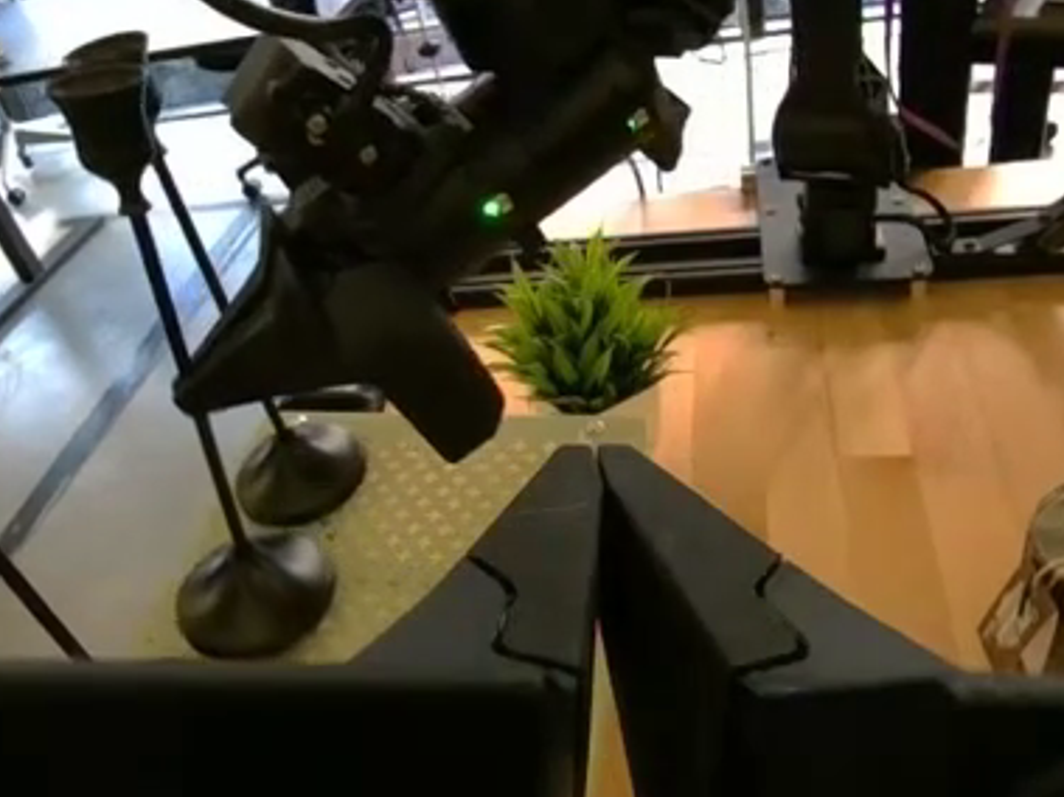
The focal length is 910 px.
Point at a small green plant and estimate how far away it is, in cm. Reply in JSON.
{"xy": [582, 343], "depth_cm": 55.2}
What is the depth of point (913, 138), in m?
1.028
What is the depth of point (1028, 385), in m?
0.613
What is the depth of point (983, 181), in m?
0.816
